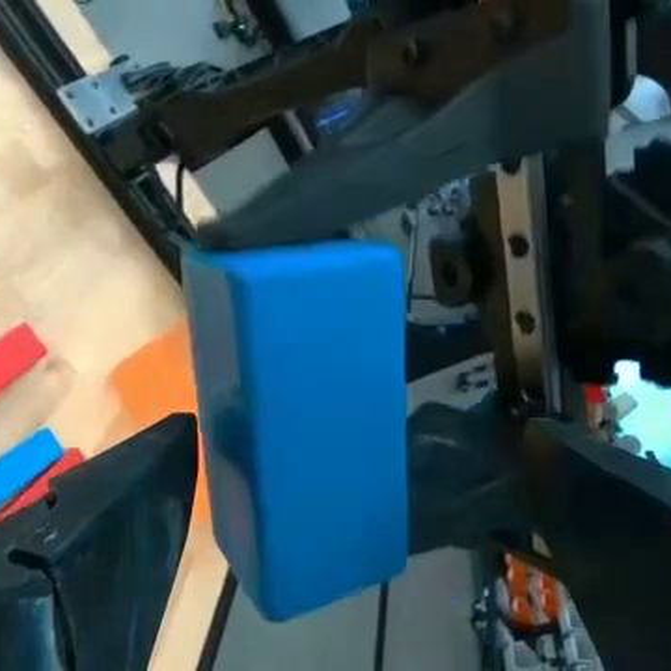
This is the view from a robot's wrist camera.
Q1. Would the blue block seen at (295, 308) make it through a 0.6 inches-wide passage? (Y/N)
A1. N.

